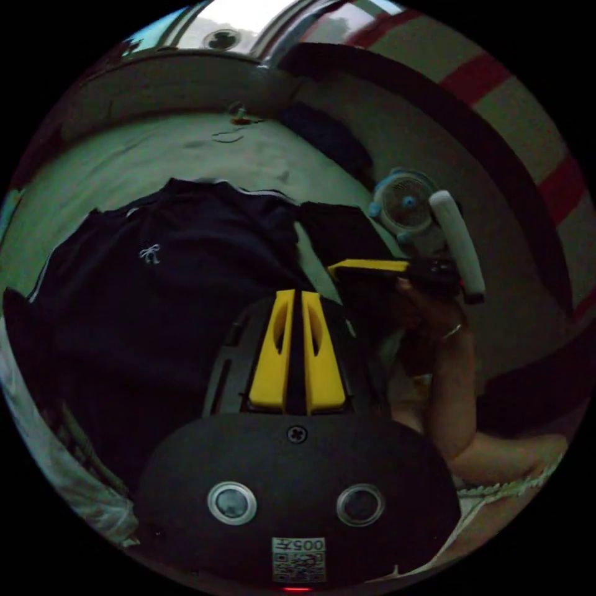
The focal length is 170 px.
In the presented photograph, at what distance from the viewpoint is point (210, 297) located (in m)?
0.338

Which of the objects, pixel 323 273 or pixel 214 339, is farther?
pixel 323 273

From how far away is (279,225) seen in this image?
48.3cm

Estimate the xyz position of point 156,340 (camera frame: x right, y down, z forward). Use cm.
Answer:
(-26.9, 7.1, 25.9)

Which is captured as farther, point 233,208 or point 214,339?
point 233,208

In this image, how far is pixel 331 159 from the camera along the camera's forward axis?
3.679 feet

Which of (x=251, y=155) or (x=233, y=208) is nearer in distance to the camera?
(x=233, y=208)

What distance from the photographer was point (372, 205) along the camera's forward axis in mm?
873

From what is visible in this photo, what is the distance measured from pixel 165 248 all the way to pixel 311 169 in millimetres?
935

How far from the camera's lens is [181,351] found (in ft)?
0.925

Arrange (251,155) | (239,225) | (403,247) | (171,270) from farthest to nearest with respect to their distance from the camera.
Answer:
(403,247)
(251,155)
(239,225)
(171,270)

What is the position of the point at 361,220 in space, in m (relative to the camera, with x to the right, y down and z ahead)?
(0.283, -0.376, 0.716)

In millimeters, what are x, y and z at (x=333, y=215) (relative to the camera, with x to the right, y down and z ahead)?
(131, -334, 616)

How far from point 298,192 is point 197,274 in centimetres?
58.1

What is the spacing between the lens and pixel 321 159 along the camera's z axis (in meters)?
1.033

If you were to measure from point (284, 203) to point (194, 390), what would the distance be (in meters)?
0.590

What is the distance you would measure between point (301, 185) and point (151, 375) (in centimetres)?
88.0

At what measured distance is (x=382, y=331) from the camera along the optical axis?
0.542 metres

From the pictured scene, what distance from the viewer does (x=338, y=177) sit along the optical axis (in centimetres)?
97.5

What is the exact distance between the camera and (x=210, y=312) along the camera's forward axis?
1.083 ft

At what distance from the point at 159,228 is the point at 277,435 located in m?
0.502

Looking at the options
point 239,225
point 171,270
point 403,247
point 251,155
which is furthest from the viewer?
point 403,247

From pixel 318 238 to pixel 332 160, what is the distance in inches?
44.85
